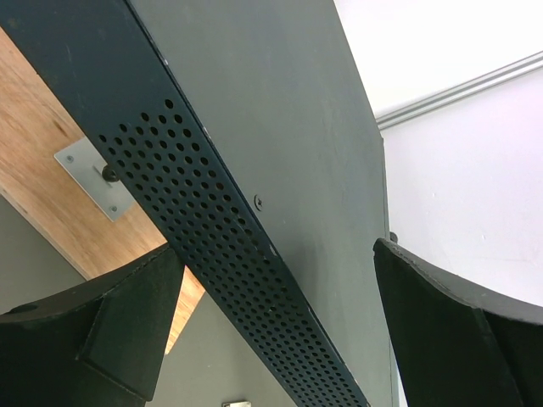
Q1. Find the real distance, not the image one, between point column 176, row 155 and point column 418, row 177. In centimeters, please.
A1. 88.0 centimeters

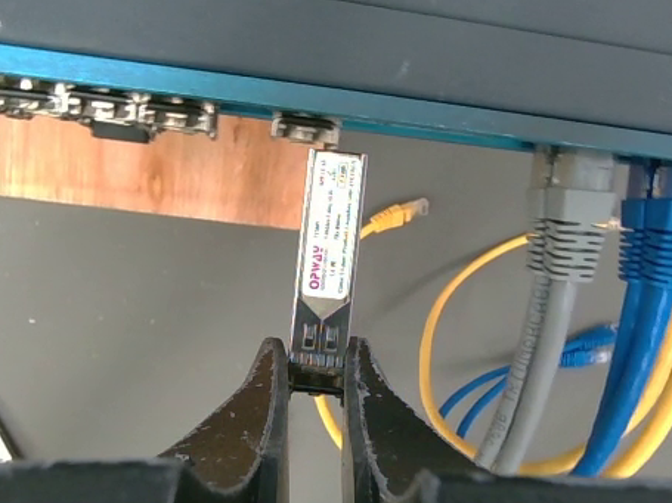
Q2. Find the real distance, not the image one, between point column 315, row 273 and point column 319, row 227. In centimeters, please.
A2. 1.0 centimeters

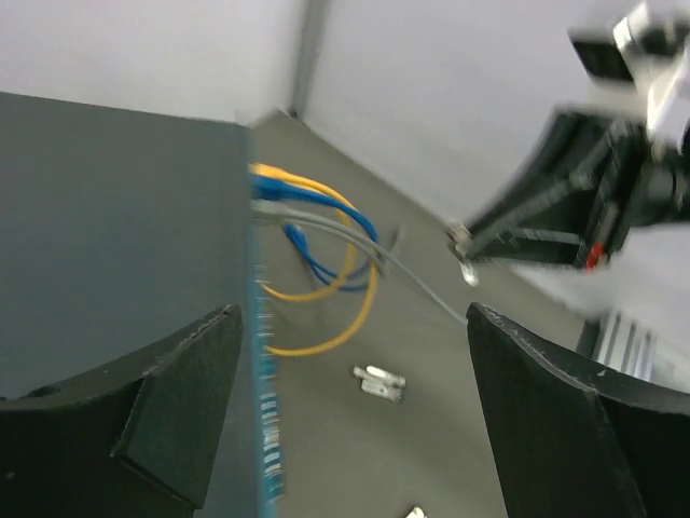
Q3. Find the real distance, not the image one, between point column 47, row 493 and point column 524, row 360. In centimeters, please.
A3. 9.4 centimeters

